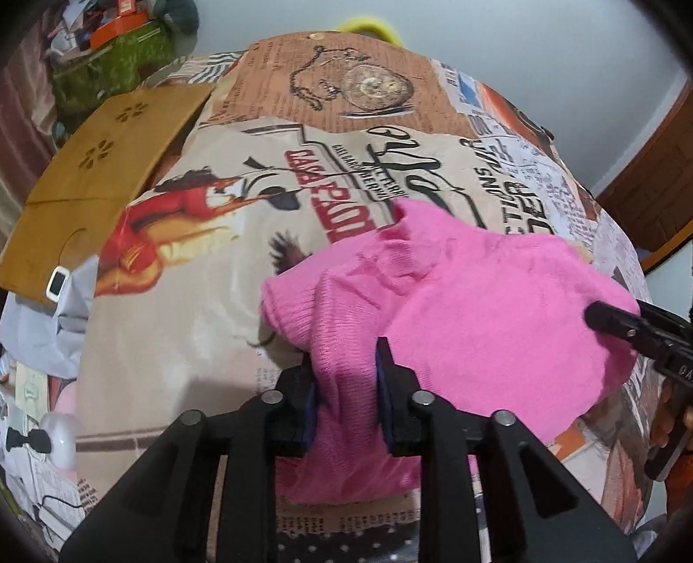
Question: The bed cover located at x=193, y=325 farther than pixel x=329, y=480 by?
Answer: 6 centimetres

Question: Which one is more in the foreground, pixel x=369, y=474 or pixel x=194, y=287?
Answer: Pixel x=369, y=474

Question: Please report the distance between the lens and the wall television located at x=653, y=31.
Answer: Wall television not visible

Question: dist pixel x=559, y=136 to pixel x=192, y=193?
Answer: 209 centimetres

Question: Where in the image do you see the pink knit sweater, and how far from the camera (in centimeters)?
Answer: x=478, y=312, 13 centimetres

